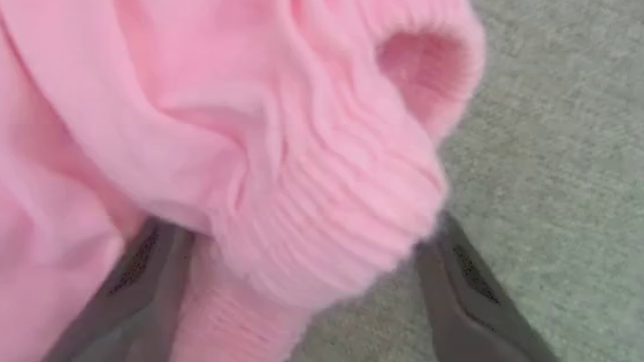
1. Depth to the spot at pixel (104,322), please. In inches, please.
3.0 in
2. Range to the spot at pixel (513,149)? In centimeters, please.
10.2 cm
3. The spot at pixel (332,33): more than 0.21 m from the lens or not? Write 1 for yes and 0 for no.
0
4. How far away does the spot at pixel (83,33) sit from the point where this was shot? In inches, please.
3.6 in
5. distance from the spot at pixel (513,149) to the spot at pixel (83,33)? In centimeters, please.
7.6 cm
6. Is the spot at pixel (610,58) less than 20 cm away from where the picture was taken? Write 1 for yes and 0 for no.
1
